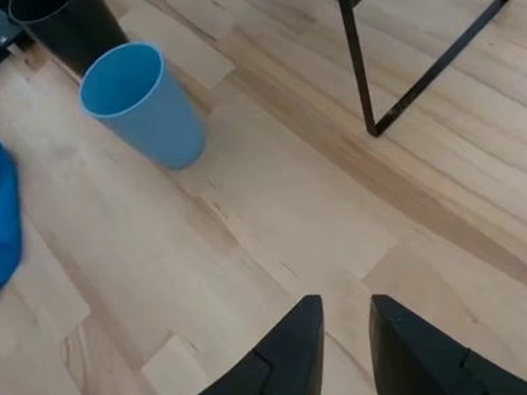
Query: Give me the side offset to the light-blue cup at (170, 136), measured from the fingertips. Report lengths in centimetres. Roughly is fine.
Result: 14 cm left
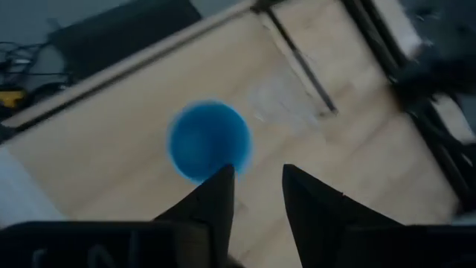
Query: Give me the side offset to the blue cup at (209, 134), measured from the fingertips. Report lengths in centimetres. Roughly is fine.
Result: 4 cm left
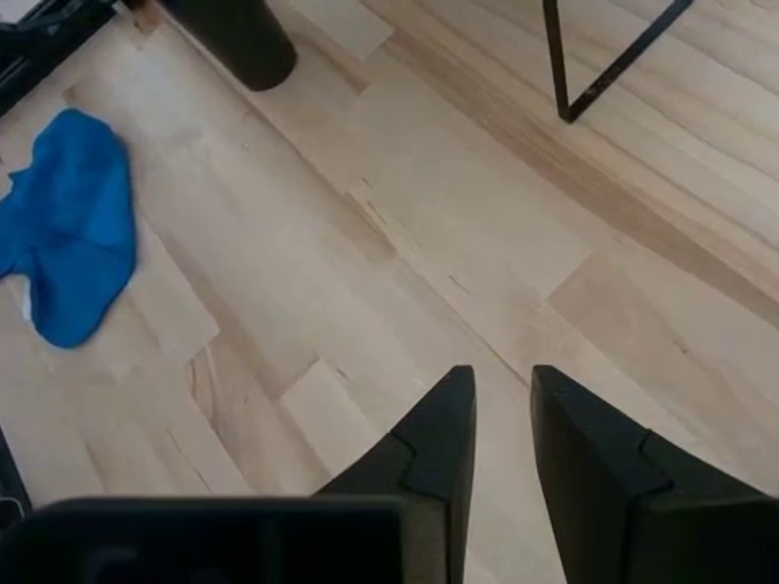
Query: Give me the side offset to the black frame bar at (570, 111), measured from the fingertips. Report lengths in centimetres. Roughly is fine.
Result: 7 cm right
